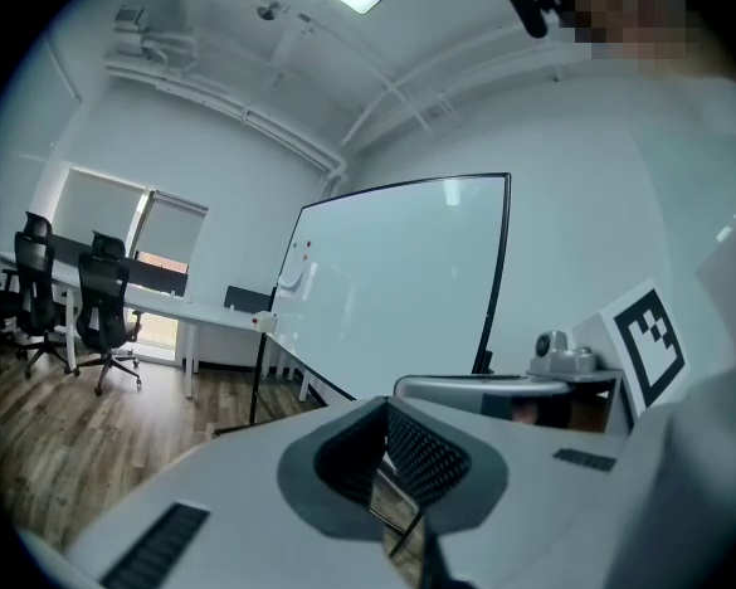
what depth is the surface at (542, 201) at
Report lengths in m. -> Approximately 0.796 metres
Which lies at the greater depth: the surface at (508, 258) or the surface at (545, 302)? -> The surface at (508, 258)
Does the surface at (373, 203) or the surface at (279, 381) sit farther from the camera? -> The surface at (279, 381)
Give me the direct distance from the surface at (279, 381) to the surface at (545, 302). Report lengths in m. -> Approximately 2.715 metres
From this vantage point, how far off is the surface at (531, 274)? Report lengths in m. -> Approximately 0.804 metres
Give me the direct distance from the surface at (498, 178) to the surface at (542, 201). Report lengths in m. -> Approximately 0.691 metres
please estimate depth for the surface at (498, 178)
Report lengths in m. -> Approximately 0.486 metres
